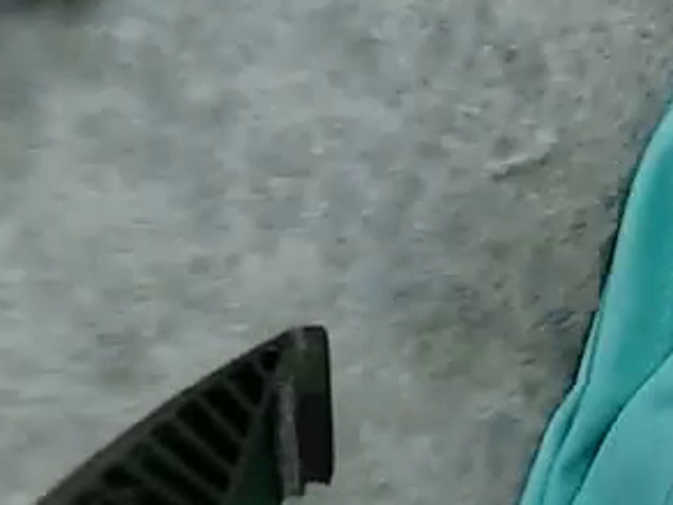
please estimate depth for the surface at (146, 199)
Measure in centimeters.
16.6cm.
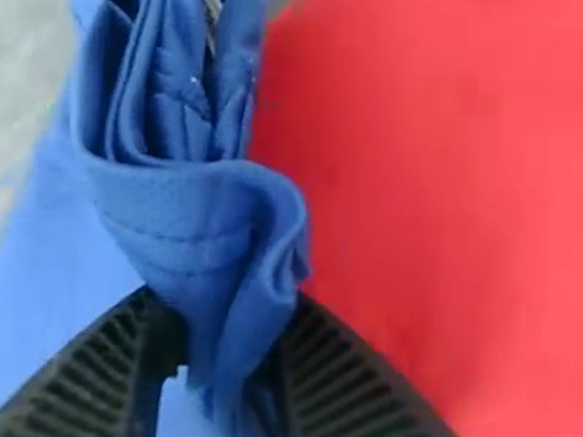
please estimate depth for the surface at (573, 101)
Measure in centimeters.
17.7cm.
